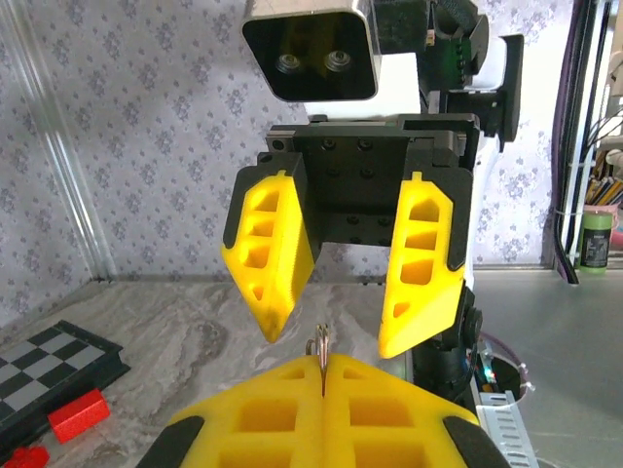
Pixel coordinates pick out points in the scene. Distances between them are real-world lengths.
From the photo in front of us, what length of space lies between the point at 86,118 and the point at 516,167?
875 mm

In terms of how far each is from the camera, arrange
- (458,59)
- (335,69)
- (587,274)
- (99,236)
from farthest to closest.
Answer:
(99,236) → (587,274) → (458,59) → (335,69)

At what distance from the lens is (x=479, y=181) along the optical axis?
0.442 m

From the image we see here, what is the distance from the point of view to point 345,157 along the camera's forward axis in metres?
0.167

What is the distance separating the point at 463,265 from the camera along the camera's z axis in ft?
0.419

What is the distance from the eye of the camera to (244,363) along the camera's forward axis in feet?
1.882

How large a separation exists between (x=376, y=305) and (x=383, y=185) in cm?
53.4

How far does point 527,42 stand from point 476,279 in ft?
1.354

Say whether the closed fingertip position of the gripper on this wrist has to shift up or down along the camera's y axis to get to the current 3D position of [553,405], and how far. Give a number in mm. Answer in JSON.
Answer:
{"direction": "down", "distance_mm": 167}

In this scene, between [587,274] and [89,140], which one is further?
[89,140]

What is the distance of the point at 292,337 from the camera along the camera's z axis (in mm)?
617

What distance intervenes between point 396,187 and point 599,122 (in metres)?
0.618

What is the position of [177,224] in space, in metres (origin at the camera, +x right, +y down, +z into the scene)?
(-0.318, -0.023, 0.875)

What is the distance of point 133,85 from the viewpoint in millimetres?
766

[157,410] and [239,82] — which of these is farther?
[239,82]

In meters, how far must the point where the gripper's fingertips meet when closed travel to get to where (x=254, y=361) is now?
0.513

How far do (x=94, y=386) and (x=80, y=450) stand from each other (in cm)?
9.9

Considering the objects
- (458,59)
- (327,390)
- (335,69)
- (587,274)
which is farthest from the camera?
(587,274)

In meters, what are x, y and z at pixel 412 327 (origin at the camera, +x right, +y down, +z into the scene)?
(0.031, 0.030, 0.125)

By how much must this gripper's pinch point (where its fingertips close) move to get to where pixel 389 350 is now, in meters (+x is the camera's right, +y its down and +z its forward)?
(0.023, 0.003, 0.031)

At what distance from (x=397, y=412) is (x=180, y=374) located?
56.5 centimetres

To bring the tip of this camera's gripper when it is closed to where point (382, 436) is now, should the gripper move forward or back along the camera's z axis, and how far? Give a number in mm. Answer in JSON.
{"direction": "back", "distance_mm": 34}

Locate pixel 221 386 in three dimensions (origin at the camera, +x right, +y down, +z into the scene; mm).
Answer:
(-132, 212, 531)

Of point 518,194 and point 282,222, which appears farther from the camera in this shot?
point 518,194

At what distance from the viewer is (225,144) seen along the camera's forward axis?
780mm

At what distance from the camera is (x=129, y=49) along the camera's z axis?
0.739 meters

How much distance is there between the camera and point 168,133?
0.792 meters
